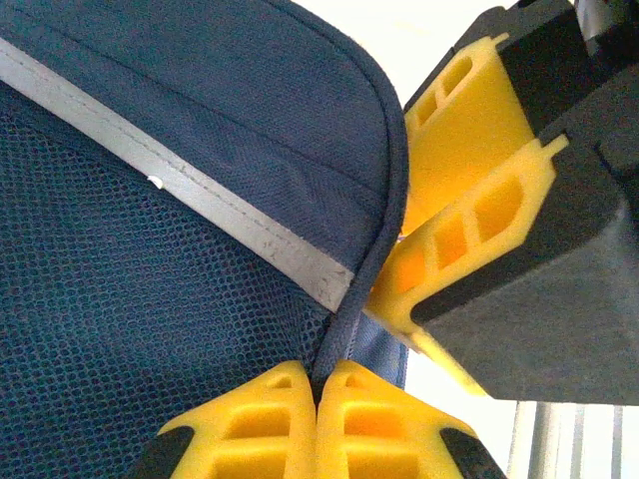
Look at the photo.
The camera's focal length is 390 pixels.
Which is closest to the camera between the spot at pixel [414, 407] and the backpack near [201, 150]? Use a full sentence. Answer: Between the spot at pixel [414, 407] and the backpack near [201, 150], the one that comes first in depth is the spot at pixel [414, 407].
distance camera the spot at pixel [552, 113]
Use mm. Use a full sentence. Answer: Seen from the camera, the spot at pixel [552, 113] lies at a depth of 102 millimeters.
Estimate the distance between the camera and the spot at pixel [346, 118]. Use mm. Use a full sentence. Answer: Along the camera's viewing axis, the spot at pixel [346, 118] is 109 millimeters out.
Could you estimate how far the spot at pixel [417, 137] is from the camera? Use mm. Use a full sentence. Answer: In this image, the depth of the spot at pixel [417, 137] is roughly 113 millimeters.
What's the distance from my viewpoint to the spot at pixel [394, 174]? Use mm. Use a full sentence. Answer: Relative to the camera, the spot at pixel [394, 174] sits at a depth of 102 millimeters.
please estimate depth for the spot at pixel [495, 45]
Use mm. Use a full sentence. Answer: The distance from the camera to the spot at pixel [495, 45] is 96 millimeters.
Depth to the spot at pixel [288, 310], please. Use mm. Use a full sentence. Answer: The spot at pixel [288, 310] lies at roughly 103 millimeters from the camera.
